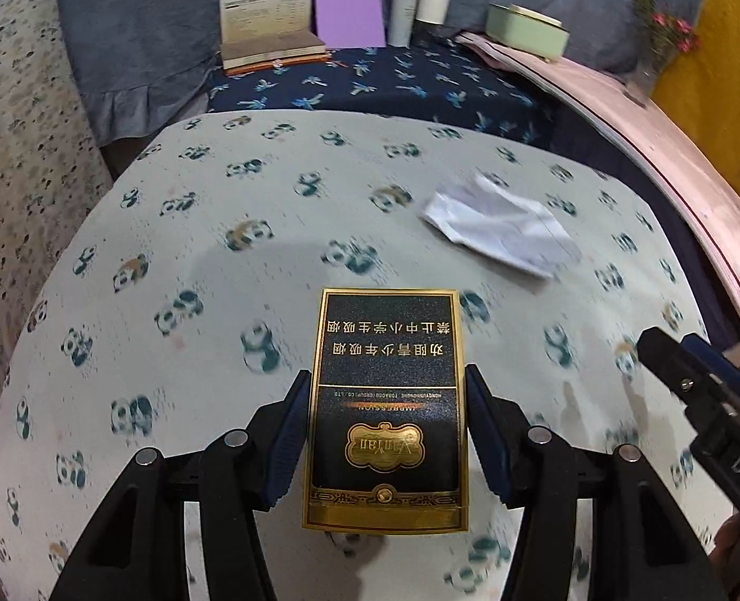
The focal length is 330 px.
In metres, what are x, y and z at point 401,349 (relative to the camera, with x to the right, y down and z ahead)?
(0.011, 0.018, 0.115)

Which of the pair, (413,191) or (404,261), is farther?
(413,191)

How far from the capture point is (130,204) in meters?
0.241

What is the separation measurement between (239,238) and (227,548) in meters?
0.212

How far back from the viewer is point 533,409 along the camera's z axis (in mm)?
167

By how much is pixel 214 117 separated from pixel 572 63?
38.58 inches

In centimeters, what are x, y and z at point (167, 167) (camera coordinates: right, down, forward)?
(-21.6, -13.7, 27.3)

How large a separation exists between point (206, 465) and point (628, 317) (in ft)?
0.955

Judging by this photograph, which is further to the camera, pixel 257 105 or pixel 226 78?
pixel 226 78

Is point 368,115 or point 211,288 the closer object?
point 211,288

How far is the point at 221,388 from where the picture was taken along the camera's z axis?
0.163m

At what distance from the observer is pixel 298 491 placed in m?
0.141

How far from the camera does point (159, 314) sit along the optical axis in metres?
0.183

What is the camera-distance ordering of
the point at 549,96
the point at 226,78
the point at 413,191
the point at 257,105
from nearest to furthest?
the point at 413,191
the point at 257,105
the point at 226,78
the point at 549,96

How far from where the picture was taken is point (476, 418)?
94 mm

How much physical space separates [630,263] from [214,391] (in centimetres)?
36.0

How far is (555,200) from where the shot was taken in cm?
27.4

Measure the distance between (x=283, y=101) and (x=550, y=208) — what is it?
39.3cm

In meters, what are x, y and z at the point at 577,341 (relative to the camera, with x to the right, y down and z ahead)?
(0.145, 0.030, 0.193)

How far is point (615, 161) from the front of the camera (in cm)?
49.3

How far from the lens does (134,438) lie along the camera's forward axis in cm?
13.9

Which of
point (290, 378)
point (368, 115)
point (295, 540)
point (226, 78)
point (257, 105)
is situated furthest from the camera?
point (226, 78)

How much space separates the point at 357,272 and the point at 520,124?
0.615m
